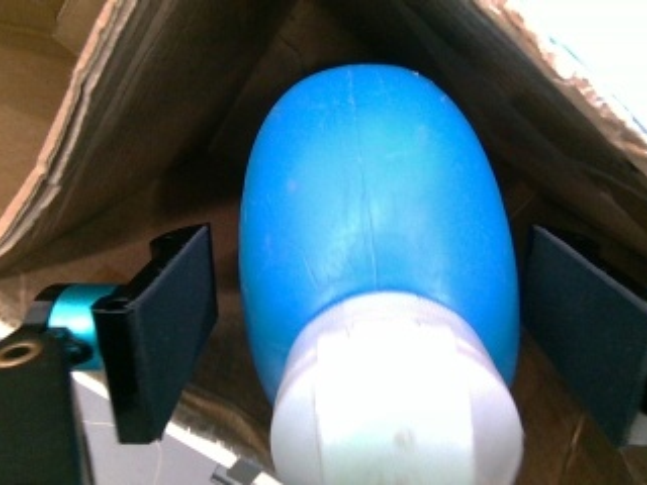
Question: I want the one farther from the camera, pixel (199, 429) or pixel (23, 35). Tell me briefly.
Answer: Measured from the camera, the farther of pixel (199, 429) and pixel (23, 35) is pixel (23, 35).

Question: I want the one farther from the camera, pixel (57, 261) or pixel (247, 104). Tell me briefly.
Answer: Measured from the camera, the farther of pixel (57, 261) and pixel (247, 104) is pixel (247, 104).

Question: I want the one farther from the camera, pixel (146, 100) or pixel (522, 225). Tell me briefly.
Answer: Measured from the camera, the farther of pixel (146, 100) and pixel (522, 225) is pixel (522, 225).

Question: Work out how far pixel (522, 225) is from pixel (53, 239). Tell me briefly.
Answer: As the crow flies, pixel (522, 225) to pixel (53, 239) is 21.6 centimeters.

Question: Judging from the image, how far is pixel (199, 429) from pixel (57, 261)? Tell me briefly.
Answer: Pixel (199, 429) and pixel (57, 261) are 5.3 centimeters apart.

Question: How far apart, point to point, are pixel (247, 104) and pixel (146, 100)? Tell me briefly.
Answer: Straight-line distance, pixel (247, 104) to pixel (146, 100): 12.1 centimeters.

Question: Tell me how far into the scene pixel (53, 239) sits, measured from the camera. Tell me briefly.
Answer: From the viewpoint of this photo, pixel (53, 239) is 10.4 centimeters away.

